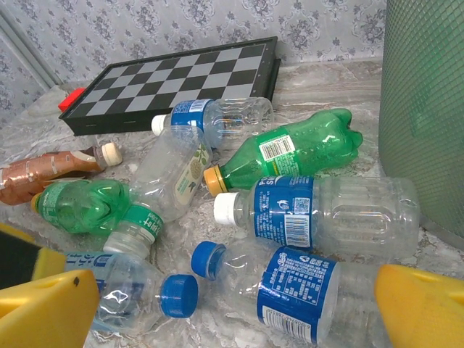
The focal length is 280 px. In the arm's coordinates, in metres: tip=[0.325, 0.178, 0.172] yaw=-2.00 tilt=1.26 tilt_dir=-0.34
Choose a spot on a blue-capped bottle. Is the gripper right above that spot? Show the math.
Blue-capped bottle: at (297, 293)
Where the gripper would land: below the picture
Gap right in the picture ~ 0.015 m
Gap up in the picture ~ 0.033 m
Picture right, in the arm's axes = (cos(yaw), sin(yaw)) = (cos(-2.00), sin(-2.00)) = (-0.416, -0.909)
Picture up, in the arm's axes = (-sin(yaw), cos(yaw)) = (0.909, -0.416)
Move = gap right * picture right + gap up * picture up = 0.015 * (-0.416, -0.909) + 0.033 * (0.909, -0.416) = (0.024, -0.027) m
Target = tip + move = (0.325, 0.178) + (0.024, -0.027) = (0.349, 0.151) m
Distance to move = sqrt(0.024**2 + (-0.027)**2) = 0.036 m
Lined up (within 0.02 m)? 0.036 >= 0.02, so no
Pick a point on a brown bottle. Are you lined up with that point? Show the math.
Brown bottle: at (43, 174)
Where the gripper would land: below the picture
Gap right in the picture ~ -0.283 m
Gap up in the picture ~ 0.225 m
Picture right, in the arm's axes = (cos(yaw), sin(yaw)) = (cos(-2.00), sin(-2.00)) = (-0.416, -0.909)
Picture up, in the arm's axes = (-sin(yaw), cos(yaw)) = (0.909, -0.416)
Move = gap right * picture right + gap up * picture up = -0.283 * (-0.416, -0.909) + 0.225 * (0.909, -0.416) = (0.322, 0.164) m
Target = tip + move = (0.325, 0.178) + (0.322, 0.164) = (0.647, 0.342) m
Distance to move = sqrt(0.322**2 + 0.164**2) = 0.361 m
Lined up (within 0.02 m)? 0.361 >= 0.02, so no
